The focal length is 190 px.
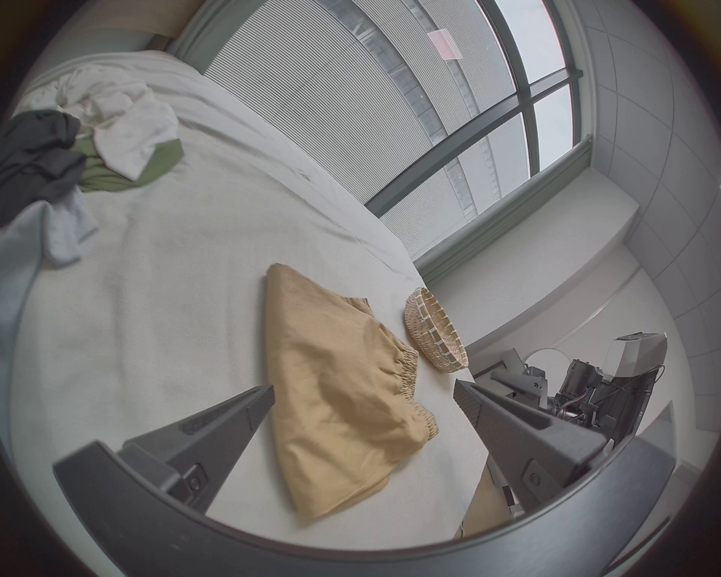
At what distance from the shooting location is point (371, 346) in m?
0.263

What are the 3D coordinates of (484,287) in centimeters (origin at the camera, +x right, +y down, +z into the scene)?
(124.2, -1.6, 173.8)

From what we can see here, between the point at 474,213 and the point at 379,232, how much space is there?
3.883ft

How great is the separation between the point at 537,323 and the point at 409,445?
258.0cm

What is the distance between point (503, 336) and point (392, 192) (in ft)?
6.578

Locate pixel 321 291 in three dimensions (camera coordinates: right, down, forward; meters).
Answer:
(-0.051, 0.004, 0.252)

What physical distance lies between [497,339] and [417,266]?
4.291ft

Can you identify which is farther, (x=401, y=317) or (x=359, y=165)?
(x=359, y=165)

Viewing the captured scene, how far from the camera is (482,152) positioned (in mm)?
1126

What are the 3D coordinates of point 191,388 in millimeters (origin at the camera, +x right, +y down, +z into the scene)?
(-128, 75, 107)

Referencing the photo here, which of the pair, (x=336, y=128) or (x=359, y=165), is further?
(x=359, y=165)

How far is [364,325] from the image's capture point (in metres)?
0.258

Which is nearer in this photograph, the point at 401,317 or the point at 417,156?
the point at 401,317

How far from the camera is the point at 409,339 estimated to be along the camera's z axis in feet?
1.567

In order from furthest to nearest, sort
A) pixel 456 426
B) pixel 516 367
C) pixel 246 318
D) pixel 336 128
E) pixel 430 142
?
pixel 516 367 > pixel 430 142 > pixel 336 128 > pixel 456 426 > pixel 246 318

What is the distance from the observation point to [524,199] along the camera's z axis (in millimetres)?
1393

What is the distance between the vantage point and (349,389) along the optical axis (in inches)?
6.73

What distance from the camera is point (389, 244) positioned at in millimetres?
1020

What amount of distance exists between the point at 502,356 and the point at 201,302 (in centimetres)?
255.0

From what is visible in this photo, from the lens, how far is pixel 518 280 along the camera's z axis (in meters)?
1.559

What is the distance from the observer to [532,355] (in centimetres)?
171.4

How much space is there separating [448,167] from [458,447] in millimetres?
1562

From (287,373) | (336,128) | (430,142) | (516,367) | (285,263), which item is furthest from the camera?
(516,367)
